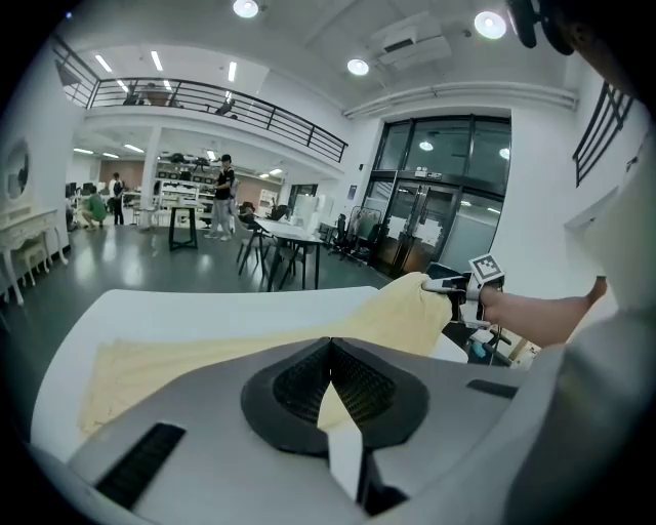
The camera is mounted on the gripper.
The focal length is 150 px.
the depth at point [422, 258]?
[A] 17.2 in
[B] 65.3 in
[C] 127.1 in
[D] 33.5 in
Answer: [C] 127.1 in
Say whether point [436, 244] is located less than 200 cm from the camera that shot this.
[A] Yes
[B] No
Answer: [B] No
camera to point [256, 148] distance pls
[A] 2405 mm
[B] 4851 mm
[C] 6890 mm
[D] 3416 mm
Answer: [D] 3416 mm
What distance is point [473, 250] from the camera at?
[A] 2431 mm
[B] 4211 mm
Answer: [A] 2431 mm
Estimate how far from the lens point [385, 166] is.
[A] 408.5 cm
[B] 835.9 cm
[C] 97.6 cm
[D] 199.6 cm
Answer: [A] 408.5 cm
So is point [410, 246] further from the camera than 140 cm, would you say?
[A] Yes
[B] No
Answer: [A] Yes
